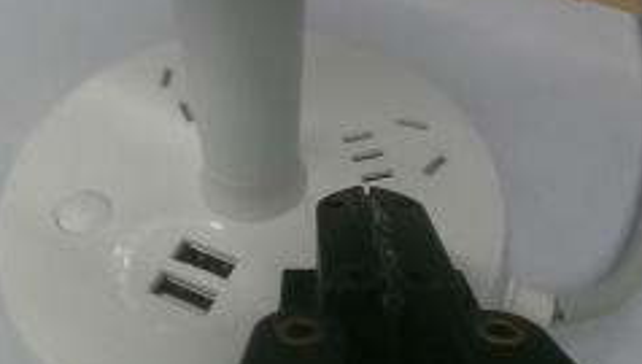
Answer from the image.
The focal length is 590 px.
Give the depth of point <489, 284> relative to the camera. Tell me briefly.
That's 12.2 centimeters.
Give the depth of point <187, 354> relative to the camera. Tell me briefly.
That's 10.9 centimeters.
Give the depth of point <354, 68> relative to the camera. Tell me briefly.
That's 16.2 centimeters.
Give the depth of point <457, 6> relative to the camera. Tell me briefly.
That's 23.2 centimeters.
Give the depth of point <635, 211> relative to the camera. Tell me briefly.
That's 17.4 centimeters.
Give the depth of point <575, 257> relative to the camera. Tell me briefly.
That's 16.4 centimeters.
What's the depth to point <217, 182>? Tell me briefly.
Looks like 12.5 centimeters.
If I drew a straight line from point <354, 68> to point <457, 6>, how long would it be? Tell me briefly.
About 9.1 centimeters apart.
